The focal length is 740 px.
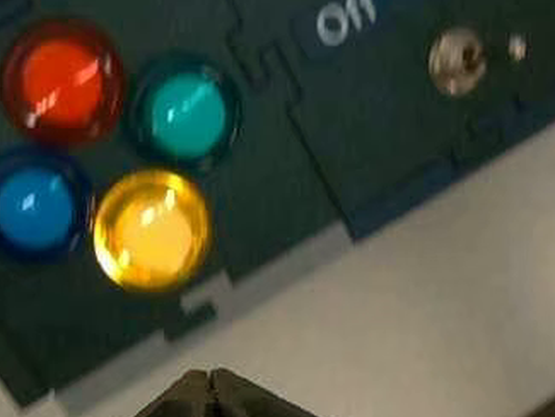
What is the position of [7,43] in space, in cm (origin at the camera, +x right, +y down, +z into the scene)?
(-6.9, -4.3, 18.6)

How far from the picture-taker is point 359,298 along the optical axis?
1.058 feet

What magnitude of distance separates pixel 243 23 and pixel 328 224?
0.06m

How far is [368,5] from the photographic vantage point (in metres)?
0.21

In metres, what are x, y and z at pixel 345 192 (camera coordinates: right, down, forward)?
(0.019, -0.004, 0.219)

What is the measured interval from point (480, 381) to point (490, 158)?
15.1 cm

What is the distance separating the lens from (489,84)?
0.746 feet

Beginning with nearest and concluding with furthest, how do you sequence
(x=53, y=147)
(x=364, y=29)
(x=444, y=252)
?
1. (x=53, y=147)
2. (x=364, y=29)
3. (x=444, y=252)

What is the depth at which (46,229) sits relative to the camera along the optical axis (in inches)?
7.39

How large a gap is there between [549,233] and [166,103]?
0.21 m

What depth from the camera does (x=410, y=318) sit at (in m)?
0.33

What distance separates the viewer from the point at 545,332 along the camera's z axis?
352 millimetres

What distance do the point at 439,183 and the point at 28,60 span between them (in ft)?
0.40

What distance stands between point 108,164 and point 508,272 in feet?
0.68

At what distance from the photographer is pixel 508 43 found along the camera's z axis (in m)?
0.23

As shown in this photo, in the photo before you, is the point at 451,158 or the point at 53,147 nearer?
the point at 53,147

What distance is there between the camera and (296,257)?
218 mm

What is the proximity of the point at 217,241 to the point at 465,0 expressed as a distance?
96 millimetres

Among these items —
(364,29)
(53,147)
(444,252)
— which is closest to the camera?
(53,147)

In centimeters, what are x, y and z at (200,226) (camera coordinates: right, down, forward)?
(-2.2, 0.5, 20.5)

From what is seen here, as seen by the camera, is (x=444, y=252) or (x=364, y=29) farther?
(x=444, y=252)

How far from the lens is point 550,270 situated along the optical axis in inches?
13.66

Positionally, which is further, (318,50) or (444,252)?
(444,252)
